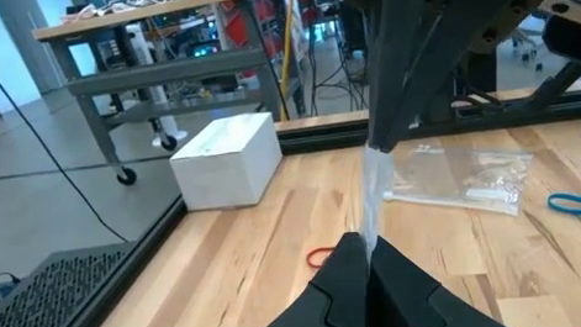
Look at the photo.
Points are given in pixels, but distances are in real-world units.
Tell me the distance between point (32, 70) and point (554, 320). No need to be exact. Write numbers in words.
Six hundred eight centimetres
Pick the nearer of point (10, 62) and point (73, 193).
Point (73, 193)
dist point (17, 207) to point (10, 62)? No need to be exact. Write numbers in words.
Three hundred centimetres
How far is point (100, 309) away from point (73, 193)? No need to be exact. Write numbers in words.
Two hundred eighty-one centimetres
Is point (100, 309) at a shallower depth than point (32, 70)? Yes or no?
Yes
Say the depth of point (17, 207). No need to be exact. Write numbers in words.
Two hundred eighty-six centimetres
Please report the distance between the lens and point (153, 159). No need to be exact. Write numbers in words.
Three hundred sixteen centimetres
